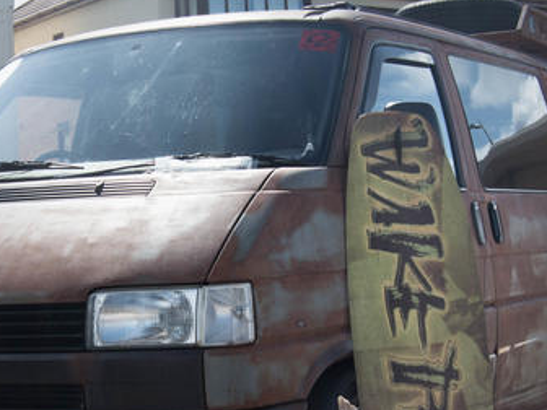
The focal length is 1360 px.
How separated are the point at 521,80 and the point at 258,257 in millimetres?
3078

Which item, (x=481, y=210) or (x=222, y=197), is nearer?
(x=222, y=197)

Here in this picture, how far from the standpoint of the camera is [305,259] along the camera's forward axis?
4.32 m

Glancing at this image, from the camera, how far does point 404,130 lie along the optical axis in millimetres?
4753

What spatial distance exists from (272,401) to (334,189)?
85 cm

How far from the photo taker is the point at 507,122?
6366 millimetres

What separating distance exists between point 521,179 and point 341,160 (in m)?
1.90

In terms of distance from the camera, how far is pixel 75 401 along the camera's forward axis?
3.96 meters

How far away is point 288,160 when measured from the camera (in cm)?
460

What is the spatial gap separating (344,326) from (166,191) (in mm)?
725

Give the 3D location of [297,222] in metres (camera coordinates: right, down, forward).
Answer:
(0.07, 0.05, 4.33)

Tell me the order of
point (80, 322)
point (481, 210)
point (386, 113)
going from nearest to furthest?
1. point (80, 322)
2. point (386, 113)
3. point (481, 210)

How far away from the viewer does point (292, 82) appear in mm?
4920

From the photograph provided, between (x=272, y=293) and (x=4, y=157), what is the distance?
5.36ft

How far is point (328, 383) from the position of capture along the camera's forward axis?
4.37m

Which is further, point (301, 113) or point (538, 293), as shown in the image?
point (538, 293)

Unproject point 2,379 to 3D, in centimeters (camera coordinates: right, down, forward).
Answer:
(-81, 52, 402)

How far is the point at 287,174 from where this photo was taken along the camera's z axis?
4426mm

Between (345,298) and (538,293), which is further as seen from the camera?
(538,293)

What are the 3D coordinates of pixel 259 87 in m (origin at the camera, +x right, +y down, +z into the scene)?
(-0.05, -0.42, 4.93)

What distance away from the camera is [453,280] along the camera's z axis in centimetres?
480

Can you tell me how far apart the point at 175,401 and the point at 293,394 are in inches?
16.3

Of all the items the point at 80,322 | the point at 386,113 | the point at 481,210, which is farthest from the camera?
the point at 481,210
